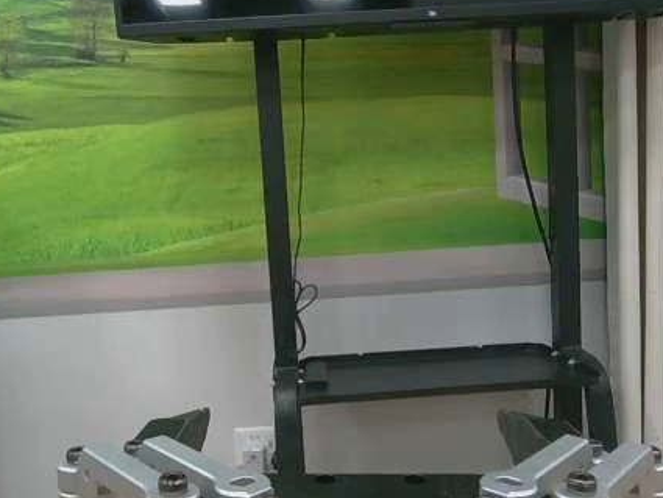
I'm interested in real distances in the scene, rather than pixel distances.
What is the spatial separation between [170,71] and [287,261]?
0.454 metres

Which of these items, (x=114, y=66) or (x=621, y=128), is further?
(x=114, y=66)

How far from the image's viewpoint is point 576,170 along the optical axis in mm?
1094

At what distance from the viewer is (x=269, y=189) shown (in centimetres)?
107.6

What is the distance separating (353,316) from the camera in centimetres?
123.4

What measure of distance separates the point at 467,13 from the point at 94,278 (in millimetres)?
851

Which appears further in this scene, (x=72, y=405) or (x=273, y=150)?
(x=72, y=405)

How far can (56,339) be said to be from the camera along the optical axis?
123.4cm

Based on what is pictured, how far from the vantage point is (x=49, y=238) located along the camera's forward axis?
1222mm

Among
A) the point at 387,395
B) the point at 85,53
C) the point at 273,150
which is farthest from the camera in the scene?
the point at 85,53

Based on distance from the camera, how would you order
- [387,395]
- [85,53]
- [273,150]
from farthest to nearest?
1. [85,53]
2. [273,150]
3. [387,395]

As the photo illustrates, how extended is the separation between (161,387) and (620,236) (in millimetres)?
930

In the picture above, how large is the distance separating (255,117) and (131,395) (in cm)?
61.9

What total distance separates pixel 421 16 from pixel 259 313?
2.058ft

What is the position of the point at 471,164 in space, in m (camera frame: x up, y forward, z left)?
(0.164, 1.214, -0.275)

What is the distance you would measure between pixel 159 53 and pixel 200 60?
0.256 feet

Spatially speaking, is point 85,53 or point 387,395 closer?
point 387,395

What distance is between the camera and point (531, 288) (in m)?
1.230

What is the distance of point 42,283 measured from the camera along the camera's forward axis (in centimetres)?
122.8

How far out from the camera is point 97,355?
4.056ft

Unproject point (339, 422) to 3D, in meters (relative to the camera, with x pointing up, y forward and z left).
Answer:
(-0.359, 1.247, -0.016)

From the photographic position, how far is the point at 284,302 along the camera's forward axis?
1.084 meters

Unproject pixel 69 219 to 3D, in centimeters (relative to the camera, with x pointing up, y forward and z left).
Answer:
(5.9, 122.0, 52.6)
